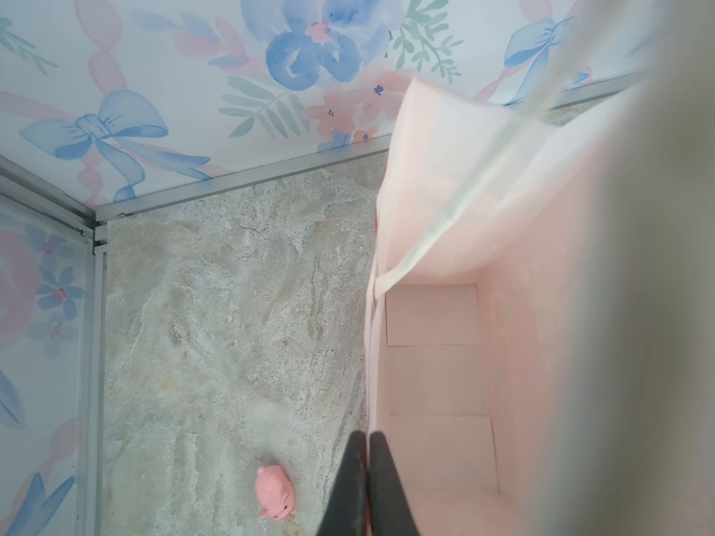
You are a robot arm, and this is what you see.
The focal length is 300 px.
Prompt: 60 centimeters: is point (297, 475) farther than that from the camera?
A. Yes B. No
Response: B

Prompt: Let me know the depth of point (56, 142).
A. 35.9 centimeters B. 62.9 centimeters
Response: A

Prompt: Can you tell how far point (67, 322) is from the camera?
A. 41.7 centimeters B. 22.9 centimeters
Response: A

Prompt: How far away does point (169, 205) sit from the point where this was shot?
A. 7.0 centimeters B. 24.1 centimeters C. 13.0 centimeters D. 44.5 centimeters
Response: D

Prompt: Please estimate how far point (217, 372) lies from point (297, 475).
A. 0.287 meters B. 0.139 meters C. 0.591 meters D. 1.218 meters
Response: B

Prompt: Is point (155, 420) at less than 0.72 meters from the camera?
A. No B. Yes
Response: B

